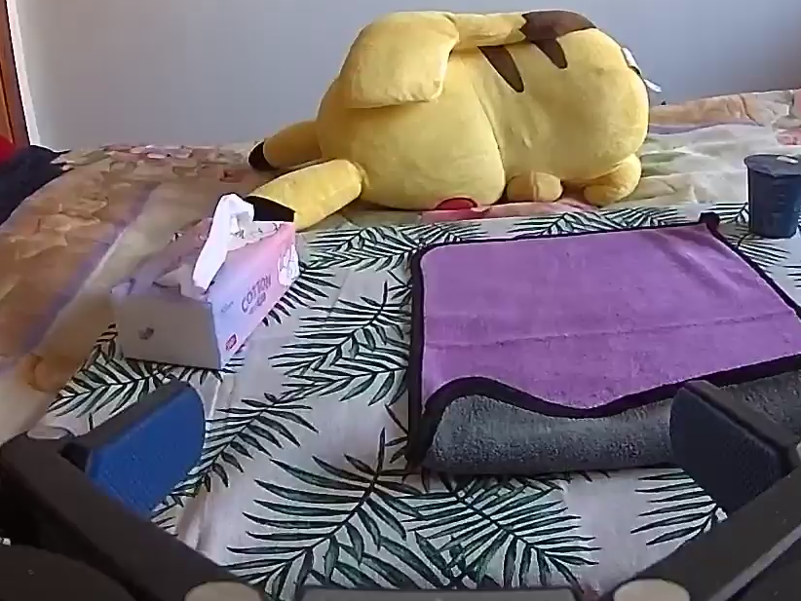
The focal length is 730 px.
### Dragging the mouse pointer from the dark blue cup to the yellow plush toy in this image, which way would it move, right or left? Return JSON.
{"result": "left"}

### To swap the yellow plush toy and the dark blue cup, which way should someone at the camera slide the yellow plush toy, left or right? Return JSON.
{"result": "right"}

